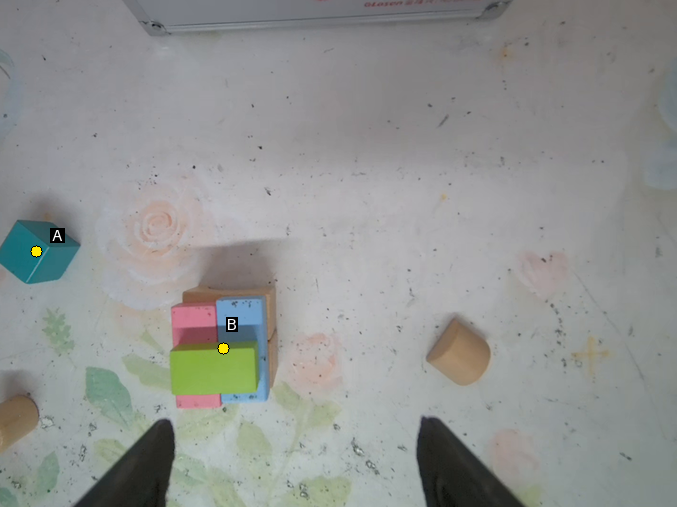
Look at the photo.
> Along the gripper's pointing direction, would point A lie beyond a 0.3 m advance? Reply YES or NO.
NO
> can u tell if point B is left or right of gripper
Left!
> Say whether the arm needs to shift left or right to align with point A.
From what I can see, left.
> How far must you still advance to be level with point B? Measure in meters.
Around 0.082 m to go.
